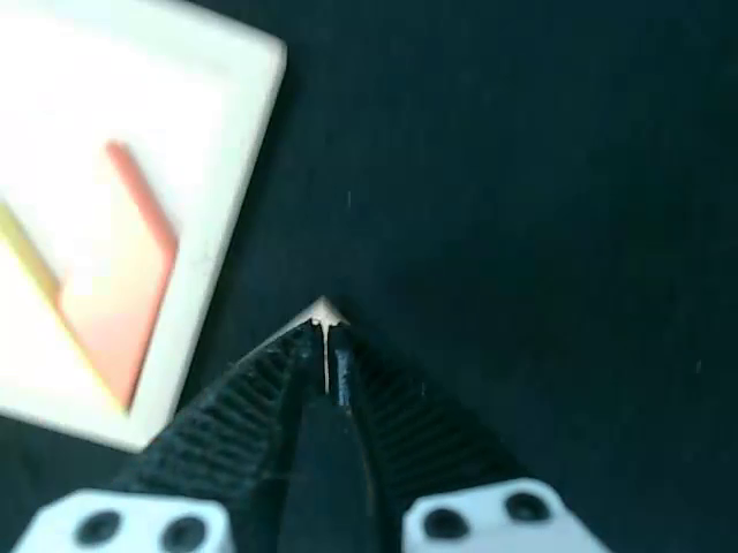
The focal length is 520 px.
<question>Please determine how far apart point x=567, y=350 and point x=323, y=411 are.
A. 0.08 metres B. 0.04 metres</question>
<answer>A.</answer>
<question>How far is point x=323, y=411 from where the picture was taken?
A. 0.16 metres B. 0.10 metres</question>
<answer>A.</answer>
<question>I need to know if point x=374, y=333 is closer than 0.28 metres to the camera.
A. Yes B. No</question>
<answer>A.</answer>
